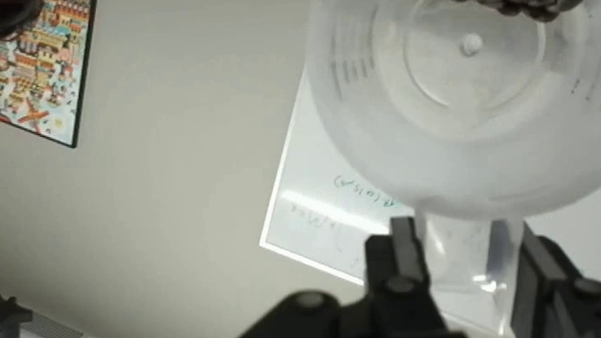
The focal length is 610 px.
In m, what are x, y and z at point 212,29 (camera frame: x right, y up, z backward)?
(-0.335, 0.538, -2.392)

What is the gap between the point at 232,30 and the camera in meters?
2.365

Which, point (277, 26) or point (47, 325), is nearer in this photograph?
point (277, 26)

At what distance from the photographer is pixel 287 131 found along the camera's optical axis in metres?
2.415

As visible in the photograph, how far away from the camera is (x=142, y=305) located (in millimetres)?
2973

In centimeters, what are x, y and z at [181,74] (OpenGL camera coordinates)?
(-47.8, 37.8, -250.6)

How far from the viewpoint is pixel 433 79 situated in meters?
0.167

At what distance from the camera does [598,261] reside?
193.9 cm

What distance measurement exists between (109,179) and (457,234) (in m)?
2.796

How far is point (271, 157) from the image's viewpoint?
247.6 centimetres

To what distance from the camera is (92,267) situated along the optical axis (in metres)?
3.019

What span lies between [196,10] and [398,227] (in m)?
2.357

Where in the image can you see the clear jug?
(500, 85)

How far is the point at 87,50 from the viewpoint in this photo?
263.4 cm

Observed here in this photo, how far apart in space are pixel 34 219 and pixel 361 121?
3.200m

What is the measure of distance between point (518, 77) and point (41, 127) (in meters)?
2.989

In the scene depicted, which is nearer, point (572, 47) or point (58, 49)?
point (572, 47)

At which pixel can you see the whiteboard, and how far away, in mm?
(321, 175), 2397 mm

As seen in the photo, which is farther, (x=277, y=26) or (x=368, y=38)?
(x=277, y=26)
